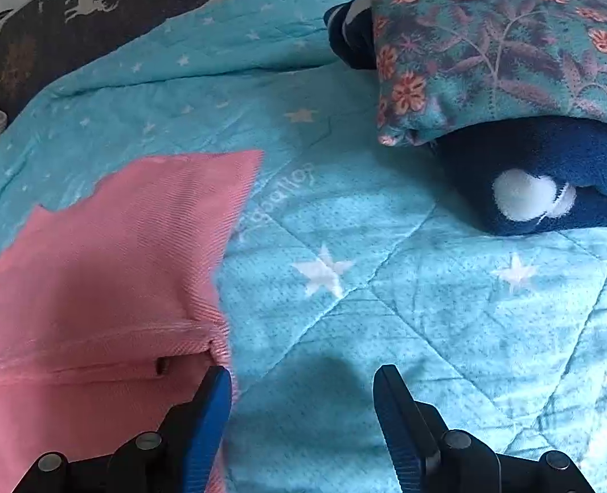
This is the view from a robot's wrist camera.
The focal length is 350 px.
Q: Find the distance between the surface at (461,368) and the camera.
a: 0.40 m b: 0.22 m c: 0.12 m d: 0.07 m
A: c
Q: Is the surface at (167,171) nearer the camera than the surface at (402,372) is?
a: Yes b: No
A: b
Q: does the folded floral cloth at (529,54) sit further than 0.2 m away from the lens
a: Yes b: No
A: b
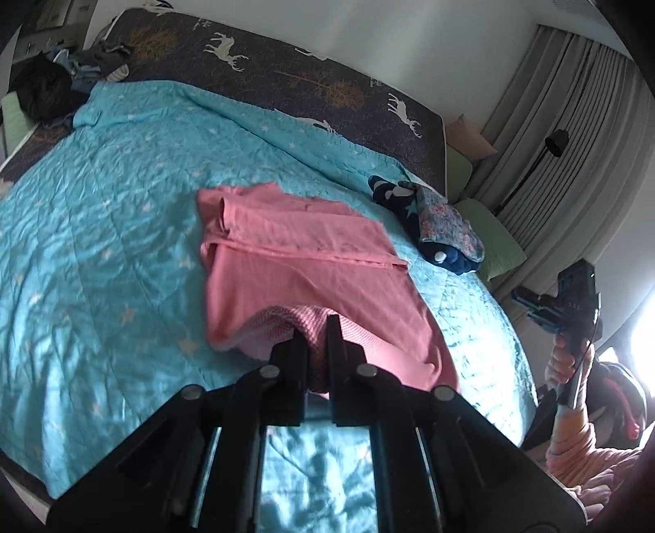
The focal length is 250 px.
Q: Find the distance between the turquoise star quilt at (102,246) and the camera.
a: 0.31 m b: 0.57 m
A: a
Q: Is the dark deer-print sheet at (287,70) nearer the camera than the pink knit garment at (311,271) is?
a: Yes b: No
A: b
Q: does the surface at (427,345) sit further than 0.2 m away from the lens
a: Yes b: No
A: a
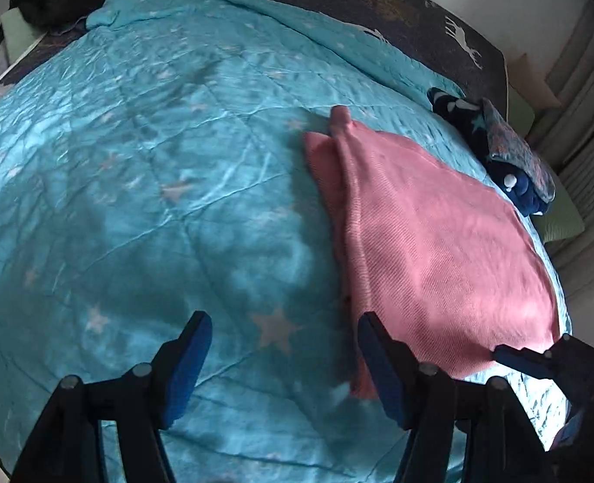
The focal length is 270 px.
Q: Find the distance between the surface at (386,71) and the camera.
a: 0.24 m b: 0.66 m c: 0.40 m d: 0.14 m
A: b
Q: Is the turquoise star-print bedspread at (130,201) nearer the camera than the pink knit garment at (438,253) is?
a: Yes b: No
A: a
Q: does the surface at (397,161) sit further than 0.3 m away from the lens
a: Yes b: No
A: b
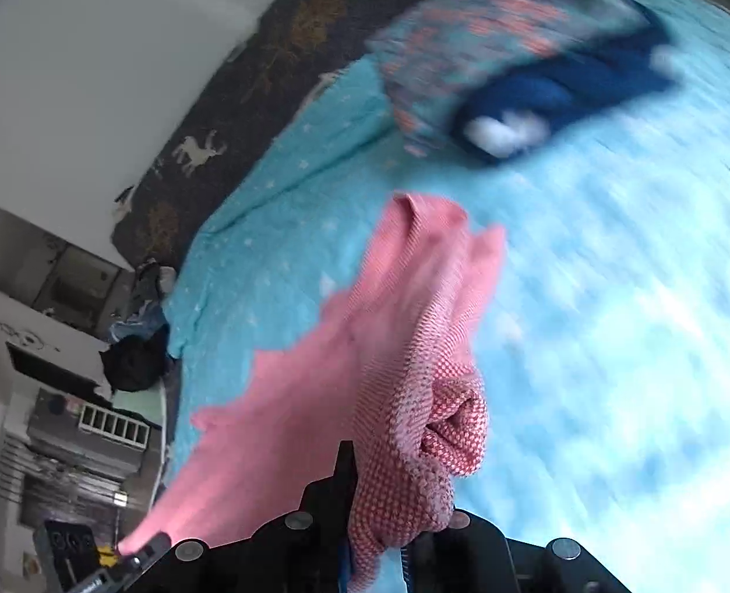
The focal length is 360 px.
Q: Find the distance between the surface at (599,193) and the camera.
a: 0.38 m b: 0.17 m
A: b
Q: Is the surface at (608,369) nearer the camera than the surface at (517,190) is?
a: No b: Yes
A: b
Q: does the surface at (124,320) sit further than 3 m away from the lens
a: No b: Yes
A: a
